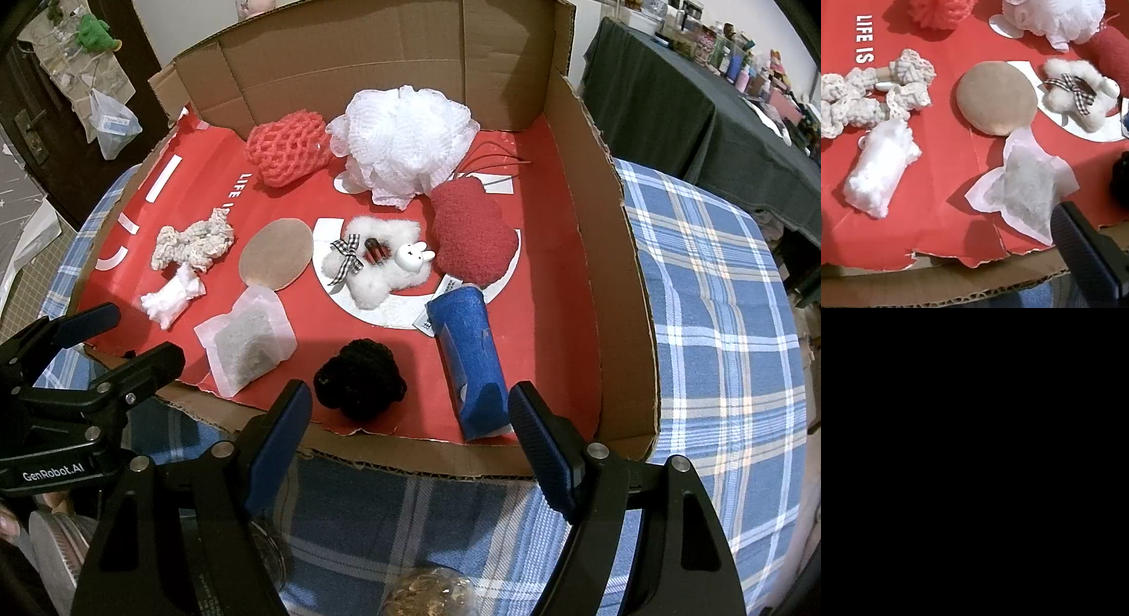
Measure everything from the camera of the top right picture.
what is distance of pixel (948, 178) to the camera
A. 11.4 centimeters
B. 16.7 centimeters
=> B
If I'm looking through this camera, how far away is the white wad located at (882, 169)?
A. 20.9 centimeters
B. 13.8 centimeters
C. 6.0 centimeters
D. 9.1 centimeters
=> B
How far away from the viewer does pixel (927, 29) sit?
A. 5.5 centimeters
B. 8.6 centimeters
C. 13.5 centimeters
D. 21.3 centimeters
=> D
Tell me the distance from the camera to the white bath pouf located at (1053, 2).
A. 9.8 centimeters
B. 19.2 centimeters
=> B
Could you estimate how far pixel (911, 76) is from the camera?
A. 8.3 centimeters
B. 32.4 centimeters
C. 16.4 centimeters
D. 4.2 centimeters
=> C
